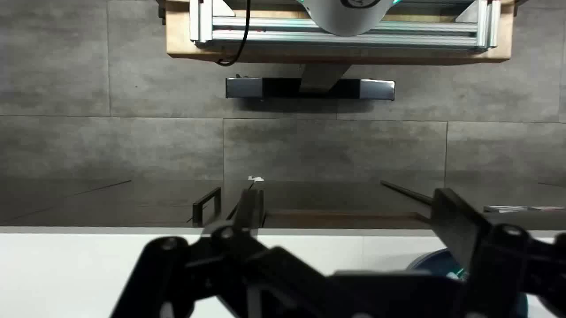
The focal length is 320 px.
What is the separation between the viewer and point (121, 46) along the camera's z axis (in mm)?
1279

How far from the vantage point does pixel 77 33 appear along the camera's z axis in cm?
127.5

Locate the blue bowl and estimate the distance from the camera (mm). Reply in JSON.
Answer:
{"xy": [426, 263], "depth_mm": 414}

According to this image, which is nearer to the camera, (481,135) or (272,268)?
(272,268)

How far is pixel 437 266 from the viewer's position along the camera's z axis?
0.427 metres

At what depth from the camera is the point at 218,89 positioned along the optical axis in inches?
50.97

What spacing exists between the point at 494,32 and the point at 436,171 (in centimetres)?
87.9

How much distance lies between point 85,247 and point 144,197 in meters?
0.378

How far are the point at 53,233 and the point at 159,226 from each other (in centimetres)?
14.1

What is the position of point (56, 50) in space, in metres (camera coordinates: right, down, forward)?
(-0.902, -0.437, 1.280)

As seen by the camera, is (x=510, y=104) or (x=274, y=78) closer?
(x=274, y=78)

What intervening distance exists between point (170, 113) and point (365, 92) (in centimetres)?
76.1

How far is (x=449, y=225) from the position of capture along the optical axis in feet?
0.467

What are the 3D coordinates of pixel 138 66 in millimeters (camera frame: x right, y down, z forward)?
(-581, -373, 1286)

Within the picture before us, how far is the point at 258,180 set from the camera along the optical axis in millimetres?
1302

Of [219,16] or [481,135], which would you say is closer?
[219,16]

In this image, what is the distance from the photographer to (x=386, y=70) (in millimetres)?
1284

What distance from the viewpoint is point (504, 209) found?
625 millimetres
